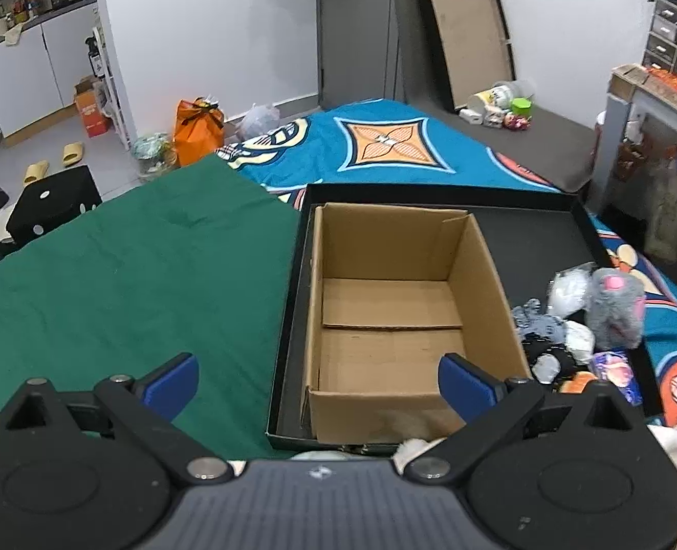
> Looking at this photo, would you say the empty cardboard box located at (390, 313) is nearer to the camera than the large lid located at (462, 26)?
yep
> Point (619, 82) and point (54, 205): which is further from the camera?
It's point (54, 205).
> Roughly how much farther back than the black tray located at (528, 241) is point (584, 144)?
Just about 282 mm.
> How far is the empty cardboard box located at (390, 313) located from the large lid located at (462, 26)?
818 mm
> depth of point (376, 129)
Approximately 666 mm.
> What's the z-distance of the green cloth located at (110, 282) from the camera?
That's 424 mm.
